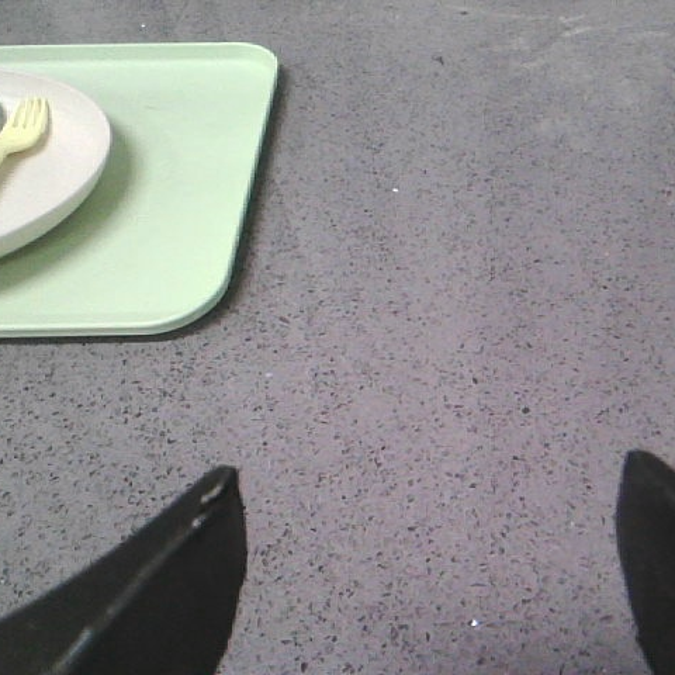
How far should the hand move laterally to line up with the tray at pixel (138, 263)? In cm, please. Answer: left 15.4cm
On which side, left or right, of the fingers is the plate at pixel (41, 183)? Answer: left
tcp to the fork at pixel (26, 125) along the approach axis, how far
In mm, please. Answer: around 351mm
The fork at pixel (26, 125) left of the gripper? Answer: yes
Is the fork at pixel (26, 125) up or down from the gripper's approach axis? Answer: up
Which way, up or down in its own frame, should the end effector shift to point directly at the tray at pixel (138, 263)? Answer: down
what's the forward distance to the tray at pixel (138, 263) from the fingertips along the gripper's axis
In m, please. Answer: around 0.251m
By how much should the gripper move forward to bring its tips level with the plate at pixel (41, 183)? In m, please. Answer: around 0.305m
